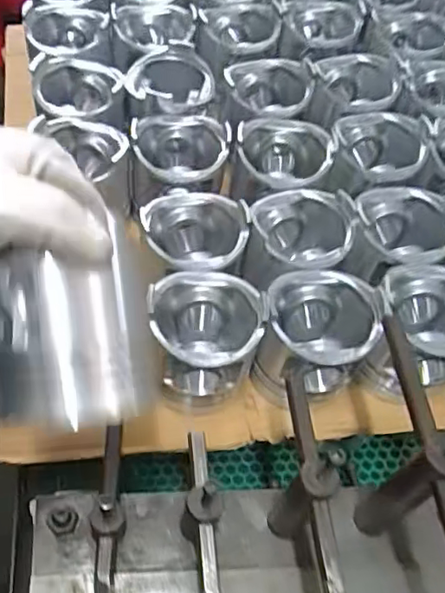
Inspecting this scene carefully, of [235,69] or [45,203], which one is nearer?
[45,203]

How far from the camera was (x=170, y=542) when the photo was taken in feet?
1.14

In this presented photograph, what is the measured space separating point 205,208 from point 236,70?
19.4 cm

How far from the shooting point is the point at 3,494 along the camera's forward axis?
115.3 centimetres

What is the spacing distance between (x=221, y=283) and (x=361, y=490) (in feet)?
0.60

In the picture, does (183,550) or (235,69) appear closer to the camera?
(183,550)

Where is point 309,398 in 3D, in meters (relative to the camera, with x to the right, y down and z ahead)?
(0.066, 0.082, 0.440)

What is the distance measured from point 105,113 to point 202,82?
0.358ft

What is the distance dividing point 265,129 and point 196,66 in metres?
0.11

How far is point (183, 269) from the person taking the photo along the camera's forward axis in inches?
17.22

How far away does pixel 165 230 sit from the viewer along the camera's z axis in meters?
0.49

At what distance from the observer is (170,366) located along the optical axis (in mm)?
405

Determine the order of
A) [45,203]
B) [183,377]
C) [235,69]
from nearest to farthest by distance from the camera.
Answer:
[45,203] < [183,377] < [235,69]

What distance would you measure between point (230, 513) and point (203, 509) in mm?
57

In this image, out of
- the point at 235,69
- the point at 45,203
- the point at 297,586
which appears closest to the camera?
the point at 45,203

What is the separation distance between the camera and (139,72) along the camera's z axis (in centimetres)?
59.5

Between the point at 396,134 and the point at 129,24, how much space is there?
1.002ft

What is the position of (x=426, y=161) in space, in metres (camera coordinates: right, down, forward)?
(0.177, -0.113, 0.558)

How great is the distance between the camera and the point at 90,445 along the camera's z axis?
0.41 metres

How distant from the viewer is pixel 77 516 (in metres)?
0.35

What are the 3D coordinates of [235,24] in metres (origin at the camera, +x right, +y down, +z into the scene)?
(0.007, -0.290, 0.692)

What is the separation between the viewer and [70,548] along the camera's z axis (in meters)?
0.34
